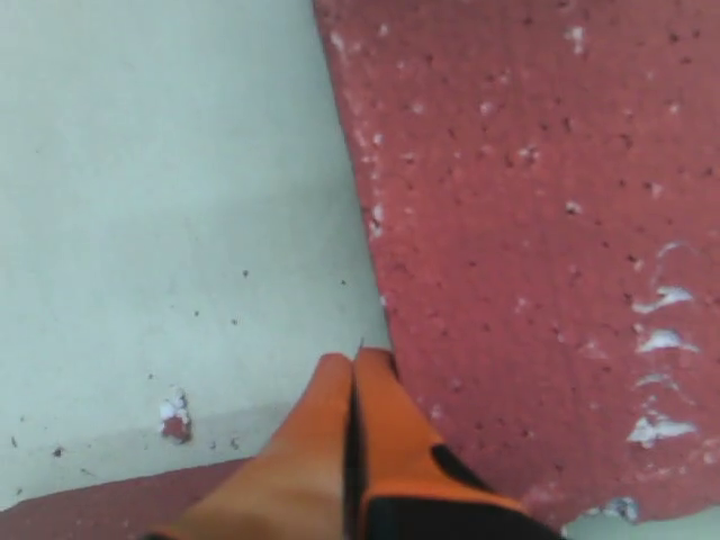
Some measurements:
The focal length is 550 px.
The segment joining the small red-and-white chip @ (174, 417) and point (189, 66) has a length of 9 cm.
The segment joining point (280, 127) and point (554, 280) has a length of 8 cm.
The segment joining point (510, 397) and point (191, 136) has a length of 10 cm.
The segment joining point (626, 473) and point (217, 151) has a length of 11 cm.
Between point (626, 473) and the small red-and-white chip @ (174, 417), the one more in the foreground is point (626, 473).
The camera's distance to point (280, 127) comes out to 14 cm.
The nearer to the camera, of point (217, 151) and point (554, 280), is point (554, 280).
Point (189, 66) appears at a camera distance of 14 cm.
